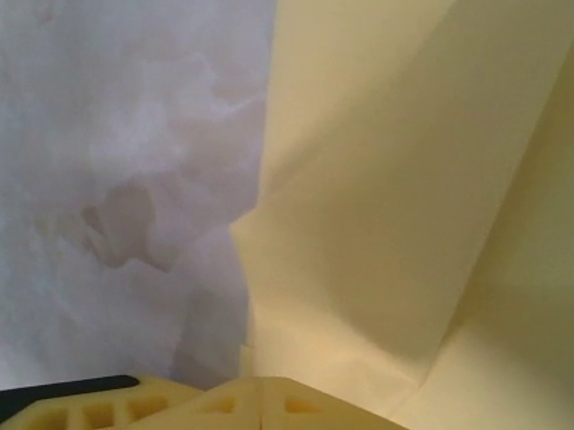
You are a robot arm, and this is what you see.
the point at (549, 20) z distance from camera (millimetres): 87
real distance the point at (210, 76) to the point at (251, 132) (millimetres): 19
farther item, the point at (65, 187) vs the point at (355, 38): point at (65, 187)
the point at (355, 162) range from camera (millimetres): 113
